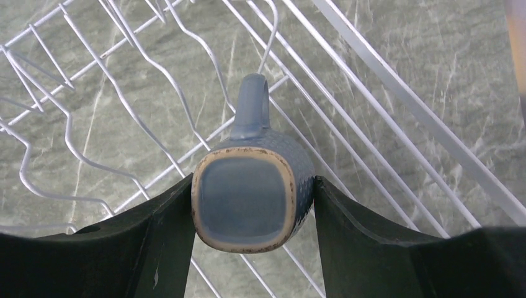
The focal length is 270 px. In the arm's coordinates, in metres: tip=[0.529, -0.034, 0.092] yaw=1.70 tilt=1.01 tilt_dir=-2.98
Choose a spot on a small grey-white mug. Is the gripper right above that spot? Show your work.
Small grey-white mug: at (245, 186)
Spot straight below the gripper: (257, 181)
Gap right in the image ~ 0.000 m
Gap up in the image ~ -0.003 m
Image right, in the arm's axes = (cos(yaw), sin(yaw)) = (cos(1.70), sin(1.70)) = (-0.129, 0.992)
Image up, in the arm's axes = (-sin(yaw), cos(yaw)) = (-0.992, -0.129)
Move = gap right * image right + gap up * image up = 0.000 * (-0.129, 0.992) + (-0.003) * (-0.992, -0.129) = (0.003, 0.000) m
Goal = tip + move = (0.529, -0.034) + (0.003, 0.000) = (0.532, -0.034) m
Distance to move = sqrt(0.003**2 + 0.000**2) = 0.003 m
Lined up (within 0.02 m)? 0.003 < 0.02, so yes
